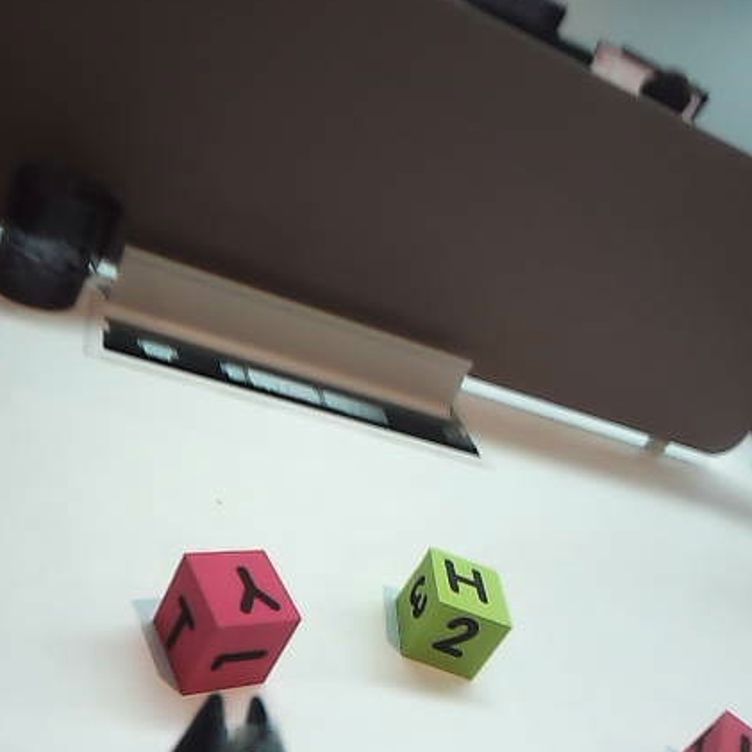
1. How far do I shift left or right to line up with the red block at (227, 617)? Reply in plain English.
To line the gripper up with the red block at (227, 617), it needs to move 3.4 cm left.
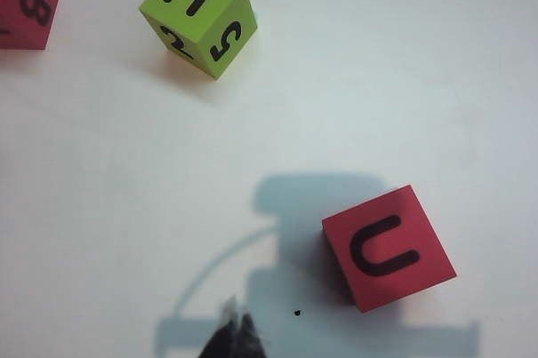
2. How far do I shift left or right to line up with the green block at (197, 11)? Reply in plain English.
To line the gripper up with the green block at (197, 11), it needs to move 4.4 cm left.
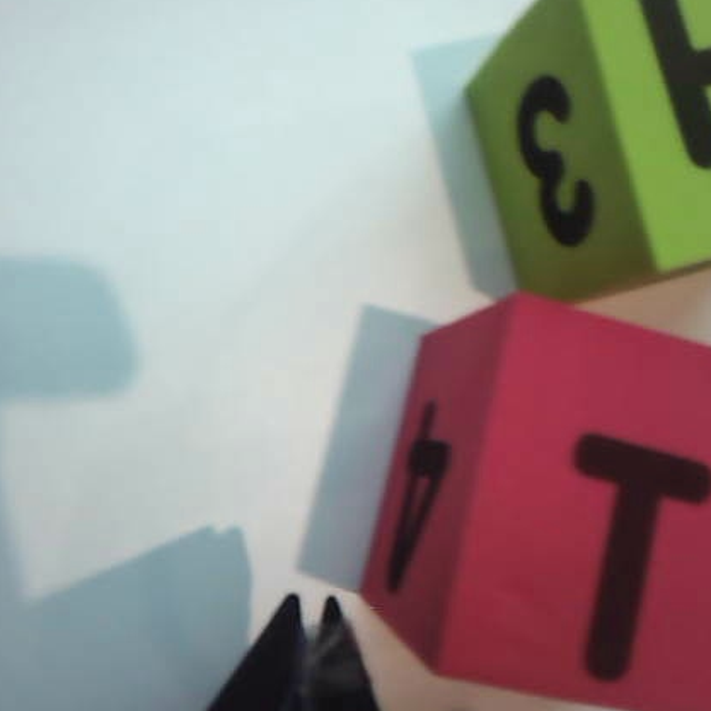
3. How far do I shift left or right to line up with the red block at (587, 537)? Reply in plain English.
To line the gripper up with the red block at (587, 537), it needs to move 3.6 cm right.
